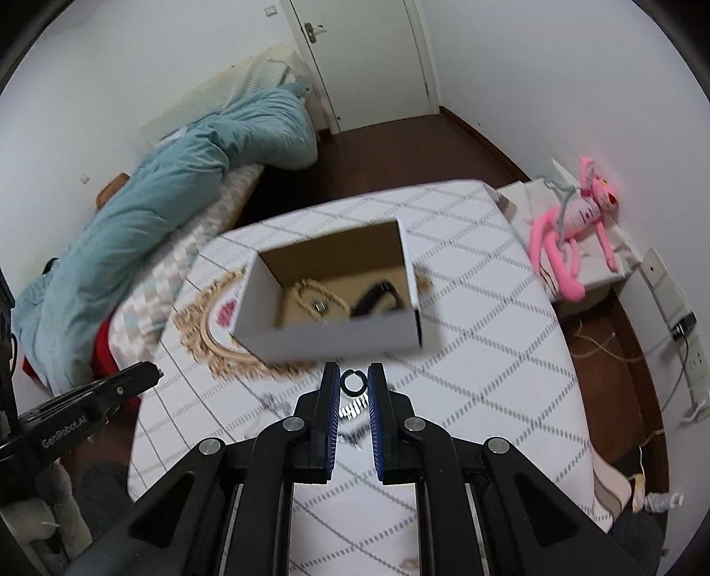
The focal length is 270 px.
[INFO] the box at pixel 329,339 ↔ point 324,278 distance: 12.1 cm
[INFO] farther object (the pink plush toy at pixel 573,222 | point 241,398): the pink plush toy at pixel 573,222
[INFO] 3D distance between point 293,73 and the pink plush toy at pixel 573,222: 194.4 cm
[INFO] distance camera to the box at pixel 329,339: 24.8 cm
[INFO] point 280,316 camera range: 33.6 cm
